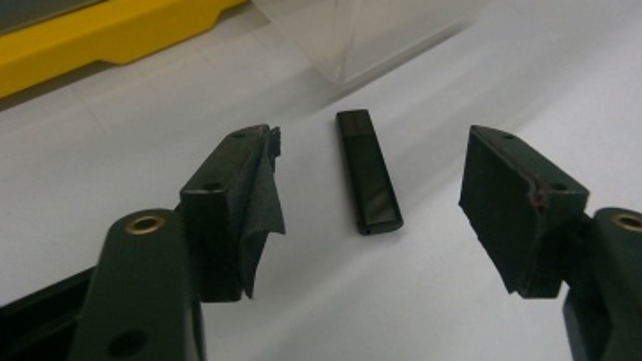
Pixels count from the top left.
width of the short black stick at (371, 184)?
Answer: 1.6 cm
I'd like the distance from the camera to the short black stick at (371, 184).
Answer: 15.7 cm
